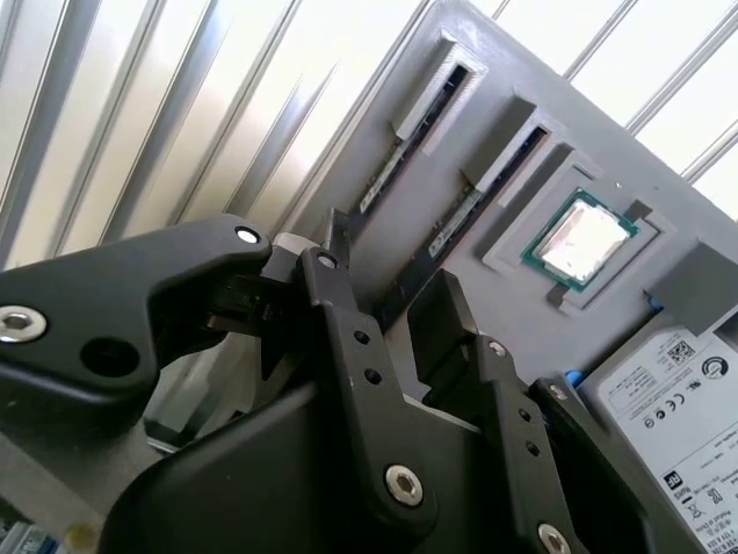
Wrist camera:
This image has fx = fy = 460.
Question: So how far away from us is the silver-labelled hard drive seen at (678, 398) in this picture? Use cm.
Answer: The depth is 19.6 centimetres.

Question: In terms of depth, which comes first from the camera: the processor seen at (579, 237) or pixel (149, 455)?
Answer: Pixel (149, 455).

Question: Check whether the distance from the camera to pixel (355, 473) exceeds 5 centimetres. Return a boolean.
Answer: True

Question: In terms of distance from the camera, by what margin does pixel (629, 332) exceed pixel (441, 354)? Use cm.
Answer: By about 10.2 centimetres.

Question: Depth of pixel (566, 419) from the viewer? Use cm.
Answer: Pixel (566, 419) sits about 10.6 centimetres away.

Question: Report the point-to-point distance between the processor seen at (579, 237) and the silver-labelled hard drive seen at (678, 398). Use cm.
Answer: I get 8.2 centimetres.

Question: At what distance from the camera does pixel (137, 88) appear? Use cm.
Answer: 17.5 centimetres or so.

